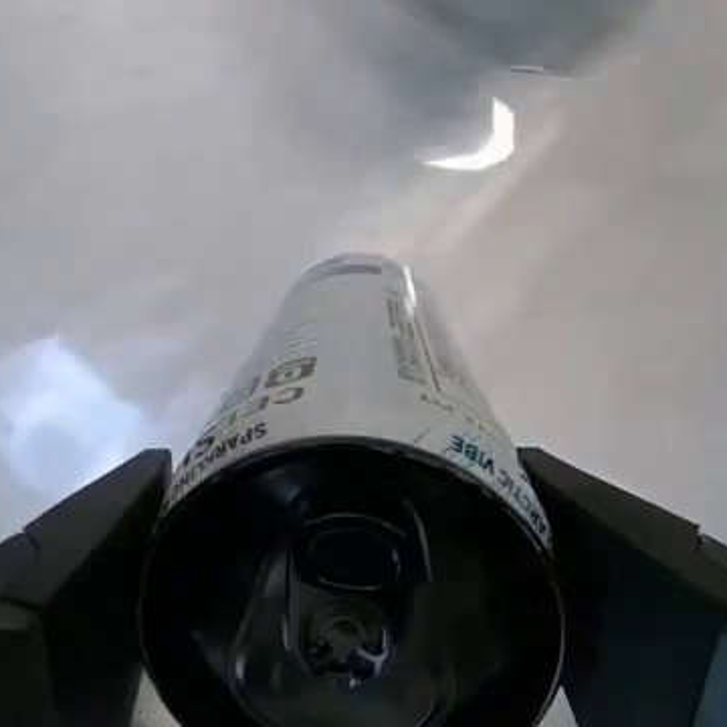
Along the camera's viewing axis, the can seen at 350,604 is 7.9 cm out.
